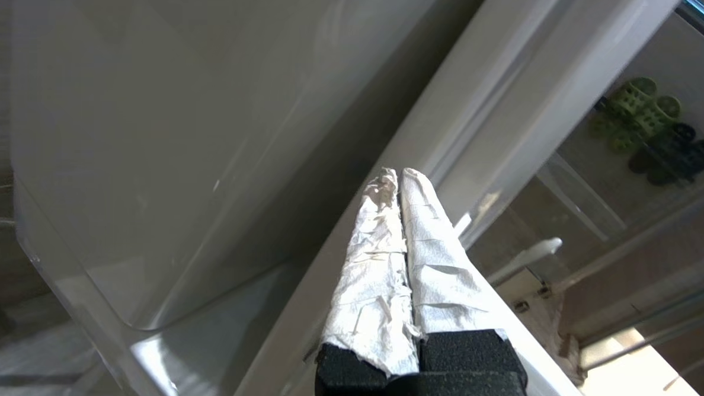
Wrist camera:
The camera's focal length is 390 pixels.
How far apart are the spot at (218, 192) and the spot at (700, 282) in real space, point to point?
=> Somewhere around 142.1 centimeters.
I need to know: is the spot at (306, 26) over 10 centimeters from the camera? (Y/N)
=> Y.
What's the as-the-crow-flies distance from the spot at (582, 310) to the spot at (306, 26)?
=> 154.6 centimeters
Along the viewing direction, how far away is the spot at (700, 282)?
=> I'd say 107.6 centimeters.
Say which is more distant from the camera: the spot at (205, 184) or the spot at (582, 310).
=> The spot at (582, 310) is more distant.
